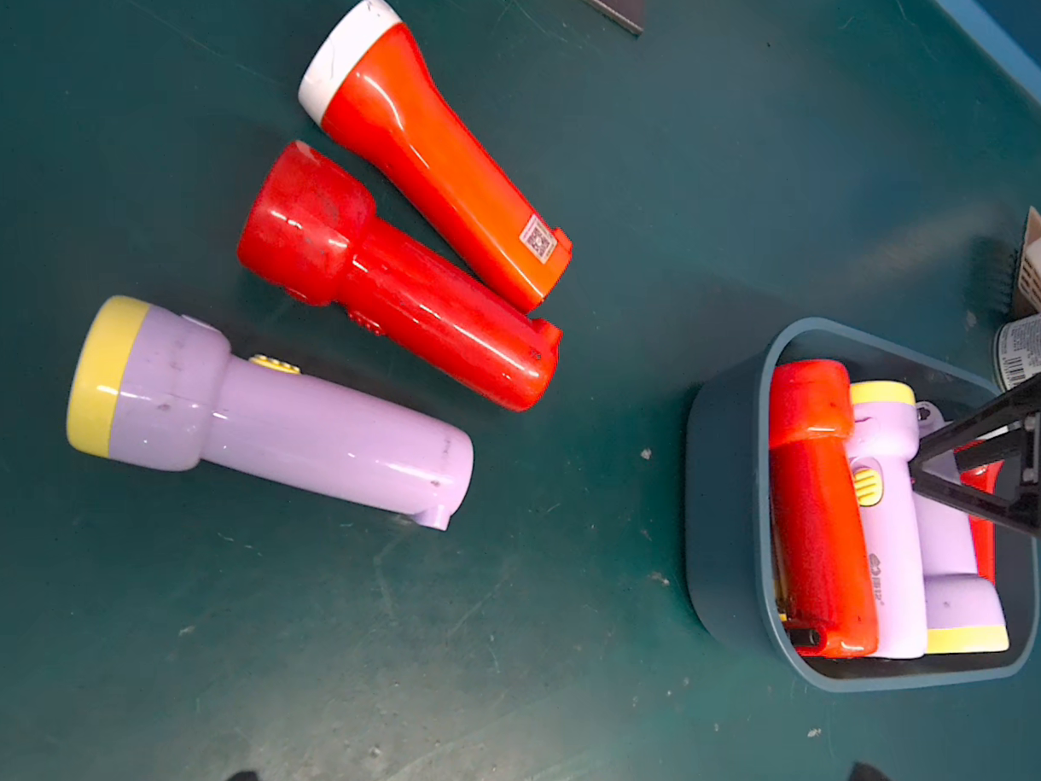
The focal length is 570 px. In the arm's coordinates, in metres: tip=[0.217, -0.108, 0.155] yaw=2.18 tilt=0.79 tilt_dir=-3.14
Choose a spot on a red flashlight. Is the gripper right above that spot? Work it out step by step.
Red flashlight: pixel (316, 246)
Spot straight below the gripper: (367, 635)
Error right in the picture ≈ -0.031 m
Error up in the picture ≈ 0.124 m
Picture right, in the arm's axes = (cos(yaw), sin(yaw)) = (cos(2.18), sin(2.18)) = (-0.572, 0.820)
Picture up, in the arm's axes = (-sin(yaw), cos(yaw)) = (-0.820, -0.572)
Move = error right * picture right + error up * picture up = -0.031 * (-0.572, 0.820) + 0.124 * (-0.820, -0.572) = (-0.084, -0.096) m
Target = tip + move = (0.217, -0.108) + (-0.084, -0.096) = (0.133, -0.204) m
Length of the move = sqrt((-0.084)^2 + (-0.096)^2) = 0.128 m
Lined up (within 0.02 m)? 0.128 >= 0.02, so no
